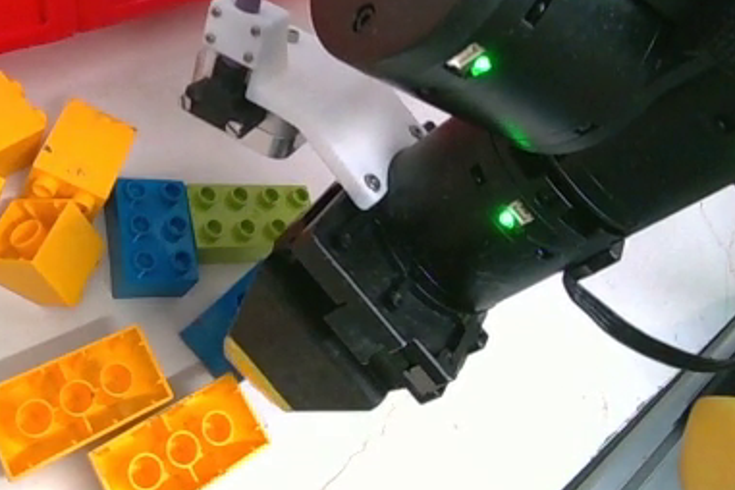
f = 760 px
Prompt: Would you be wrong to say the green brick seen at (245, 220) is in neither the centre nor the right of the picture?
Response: no

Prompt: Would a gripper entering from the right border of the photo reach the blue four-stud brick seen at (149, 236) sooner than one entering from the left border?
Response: no

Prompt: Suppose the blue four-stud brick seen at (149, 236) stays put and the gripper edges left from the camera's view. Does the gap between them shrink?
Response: yes

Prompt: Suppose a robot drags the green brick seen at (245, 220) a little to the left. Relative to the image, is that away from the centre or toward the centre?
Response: away from the centre

